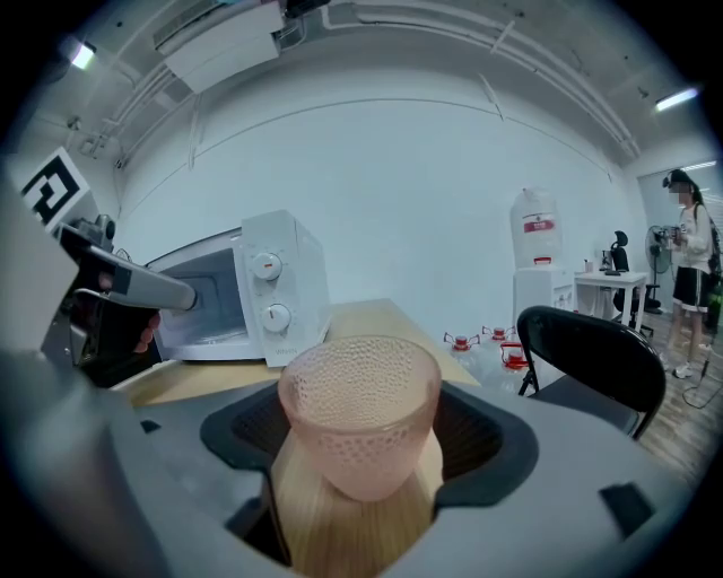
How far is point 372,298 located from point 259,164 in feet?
3.698

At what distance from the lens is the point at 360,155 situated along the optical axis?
33.05 inches

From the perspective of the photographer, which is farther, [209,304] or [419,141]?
[419,141]

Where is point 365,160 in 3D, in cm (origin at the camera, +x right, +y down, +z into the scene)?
(2.3, -76.9, 84.3)

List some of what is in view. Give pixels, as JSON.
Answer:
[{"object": "cup", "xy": [359, 425]}, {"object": "person", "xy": [688, 272]}]

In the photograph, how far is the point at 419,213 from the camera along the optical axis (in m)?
0.873

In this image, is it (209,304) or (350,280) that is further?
(350,280)

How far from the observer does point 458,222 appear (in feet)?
2.854

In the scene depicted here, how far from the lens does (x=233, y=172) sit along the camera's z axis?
856 mm

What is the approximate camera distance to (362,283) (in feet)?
3.044

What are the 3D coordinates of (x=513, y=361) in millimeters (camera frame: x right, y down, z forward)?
(619, 278, 534)

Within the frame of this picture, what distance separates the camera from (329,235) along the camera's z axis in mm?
902

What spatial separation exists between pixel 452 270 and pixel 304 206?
0.918 meters

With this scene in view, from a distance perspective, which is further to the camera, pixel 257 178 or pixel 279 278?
pixel 257 178

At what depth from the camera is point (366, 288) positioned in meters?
0.929

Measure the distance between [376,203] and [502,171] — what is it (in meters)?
0.931

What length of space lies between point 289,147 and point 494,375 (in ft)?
5.400

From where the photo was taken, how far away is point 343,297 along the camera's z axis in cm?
94.0
